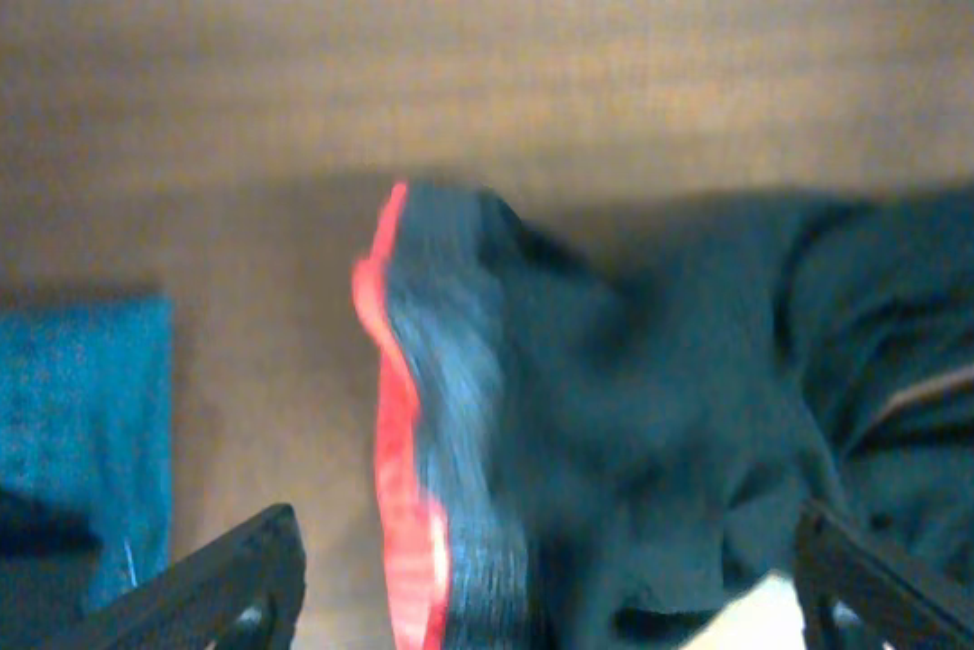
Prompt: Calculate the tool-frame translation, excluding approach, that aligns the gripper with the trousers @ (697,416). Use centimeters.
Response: You'd move 7.6 centimeters right and 10.4 centimeters down.

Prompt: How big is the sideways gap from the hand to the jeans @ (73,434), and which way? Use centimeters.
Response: 23.2 centimeters left.

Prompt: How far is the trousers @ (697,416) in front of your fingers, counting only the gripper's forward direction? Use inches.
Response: About 7.2 inches along the axis.

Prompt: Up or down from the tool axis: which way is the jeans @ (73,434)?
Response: Go down.

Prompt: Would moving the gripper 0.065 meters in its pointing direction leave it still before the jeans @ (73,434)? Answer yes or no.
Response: yes

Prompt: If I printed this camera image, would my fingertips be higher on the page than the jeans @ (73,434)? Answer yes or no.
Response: No.

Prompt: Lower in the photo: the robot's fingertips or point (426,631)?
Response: In the photo, point (426,631) appears lower than the robot's fingertips.

